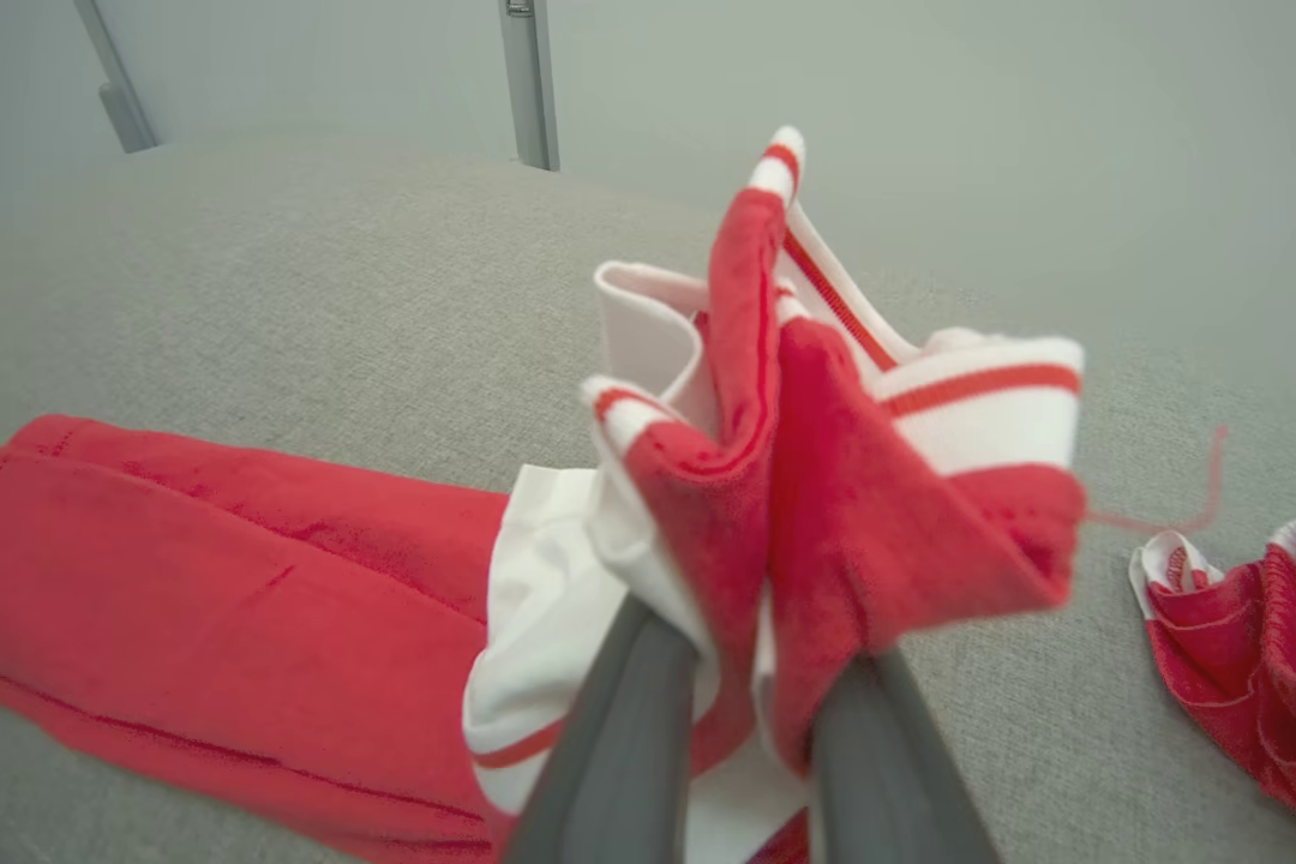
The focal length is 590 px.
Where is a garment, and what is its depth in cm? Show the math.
Location: (222, 595)
Edge pixels: (200, 791), (262, 451)
Size in pixels = sqrt((262 - 200)^2 + (791 - 451)^2) = 346 px
Actual size ≈ 11.0 cm
Distance from the camera = focal length * actual size / size in pixels = 590 * 11.0 / 346 = 18.8 cm
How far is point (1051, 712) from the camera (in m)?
0.168
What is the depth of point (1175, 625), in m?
0.179
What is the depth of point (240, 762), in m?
0.154
